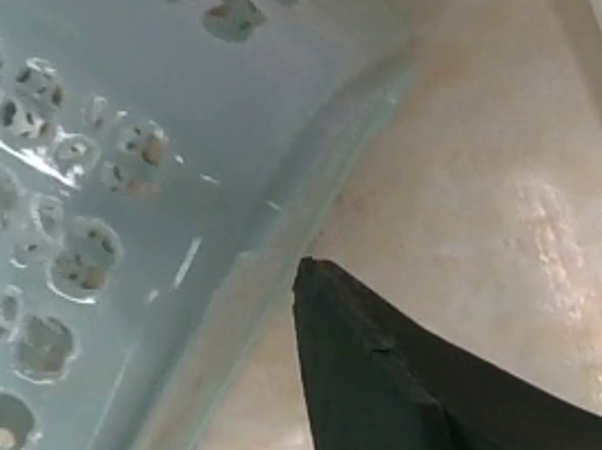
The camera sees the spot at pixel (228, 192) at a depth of 16 cm.
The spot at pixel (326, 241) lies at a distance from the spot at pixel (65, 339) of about 16 cm.
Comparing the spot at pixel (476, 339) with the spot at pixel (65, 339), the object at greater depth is the spot at pixel (476, 339).
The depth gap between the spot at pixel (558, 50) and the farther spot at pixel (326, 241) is 4 cm.
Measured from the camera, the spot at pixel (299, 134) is 16 cm away.
